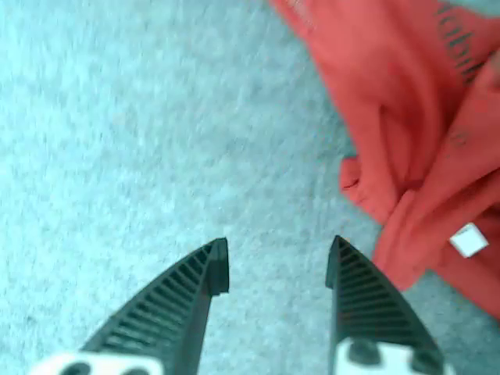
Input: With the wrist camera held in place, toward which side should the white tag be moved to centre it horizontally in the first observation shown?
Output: left
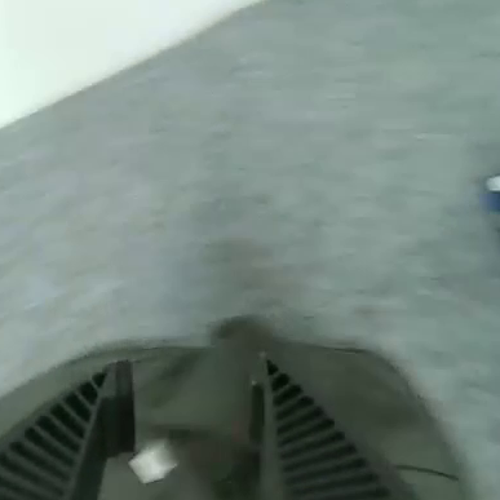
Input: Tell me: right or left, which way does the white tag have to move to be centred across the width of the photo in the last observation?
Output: right
